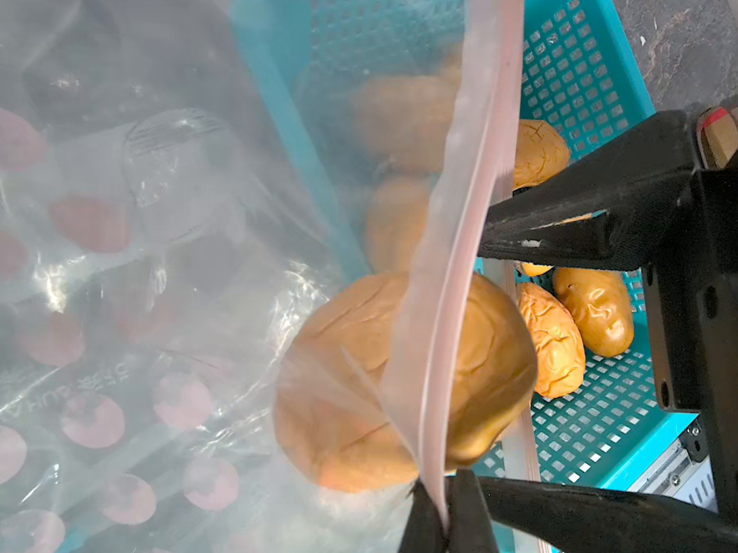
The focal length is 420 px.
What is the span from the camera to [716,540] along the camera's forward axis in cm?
6.7

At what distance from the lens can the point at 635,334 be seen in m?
0.34

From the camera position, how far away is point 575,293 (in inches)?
12.79

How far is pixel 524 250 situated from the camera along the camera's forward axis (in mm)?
144

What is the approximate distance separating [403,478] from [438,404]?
0.168 feet

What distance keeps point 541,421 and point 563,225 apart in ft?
0.74

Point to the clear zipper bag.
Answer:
(74, 292)

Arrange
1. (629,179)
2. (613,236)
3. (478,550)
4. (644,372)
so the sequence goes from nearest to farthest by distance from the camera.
(478,550), (629,179), (613,236), (644,372)

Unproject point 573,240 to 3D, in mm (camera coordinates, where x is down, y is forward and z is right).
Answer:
(-12, 142, 74)

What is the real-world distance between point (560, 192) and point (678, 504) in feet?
0.27

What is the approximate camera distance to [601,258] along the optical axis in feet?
0.46

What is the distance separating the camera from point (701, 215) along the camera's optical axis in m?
0.10

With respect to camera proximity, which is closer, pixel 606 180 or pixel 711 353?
pixel 711 353

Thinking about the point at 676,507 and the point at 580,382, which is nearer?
the point at 676,507

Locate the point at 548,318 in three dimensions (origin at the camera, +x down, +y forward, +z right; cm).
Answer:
(3.0, 30.8, 14.0)

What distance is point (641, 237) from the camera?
126 mm

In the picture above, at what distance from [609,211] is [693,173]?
2.6 centimetres

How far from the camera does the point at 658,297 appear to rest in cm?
12.4
